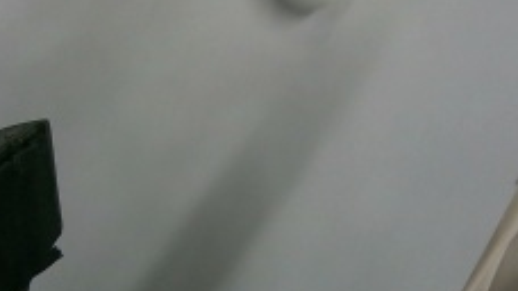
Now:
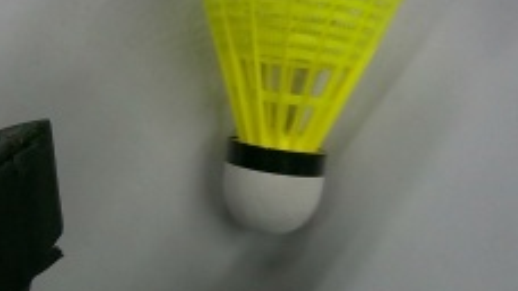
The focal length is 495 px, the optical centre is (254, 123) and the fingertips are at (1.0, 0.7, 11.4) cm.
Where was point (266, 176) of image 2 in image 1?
out of view
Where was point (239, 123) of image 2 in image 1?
out of view
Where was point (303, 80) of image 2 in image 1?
out of view
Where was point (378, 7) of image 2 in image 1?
out of view
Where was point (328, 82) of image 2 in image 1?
out of view
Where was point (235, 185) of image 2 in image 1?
out of view
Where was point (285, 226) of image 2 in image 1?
[321, 0]
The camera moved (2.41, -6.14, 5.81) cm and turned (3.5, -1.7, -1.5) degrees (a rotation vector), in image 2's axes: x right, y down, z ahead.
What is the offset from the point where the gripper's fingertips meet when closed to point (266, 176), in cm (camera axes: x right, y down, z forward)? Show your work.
Match in image 1: out of view, so can't triangulate
Estimated depth ≈ 12.4 cm
Right of the camera = (x - centre x) × depth / focal length = (266 - 254) × 12.4 / 495 = 0.3 cm
Down from the camera = (y - centre y) × depth / focal length = (176 - 123) × 12.4 / 495 = 1.3 cm
Offset = (right, down, depth) - fingertips = (0.3, 1.3, 12.4) - (1.0, 0.7, 11.4) = (-0.7, 0.6, 1.0) cm
Between the fingers? maybe
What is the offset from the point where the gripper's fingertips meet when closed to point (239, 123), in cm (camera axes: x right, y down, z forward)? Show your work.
Match in image 1: out of view, so can't triangulate
Estimated depth ≈ 12.8 cm
Right of the camera = (x - centre x) × depth / focal length = (239 - 254) × 12.8 / 495 = -0.4 cm
Down from the camera = (y - centre y) × depth / focal length = (123 - 123) × 12.8 / 495 = 0.0 cm
Offset = (right, down, depth) - fingertips = (-0.4, 0.0, 12.8) - (1.0, 0.7, 11.4) = (-1.4, -0.7, 1.4) cm
Between the fingers? no
